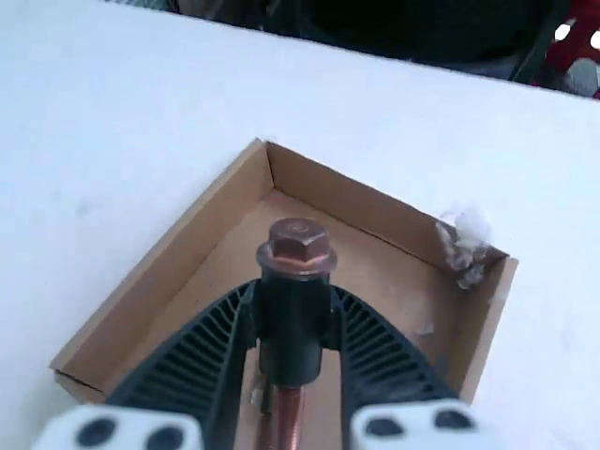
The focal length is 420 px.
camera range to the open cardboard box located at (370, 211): 24 cm.
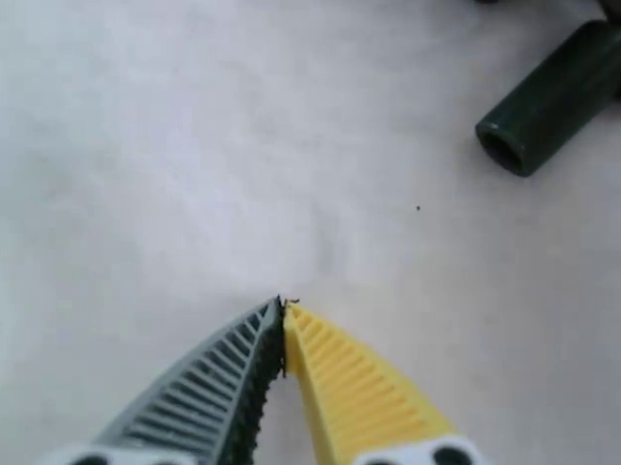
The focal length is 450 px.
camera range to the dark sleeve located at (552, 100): 13 cm.
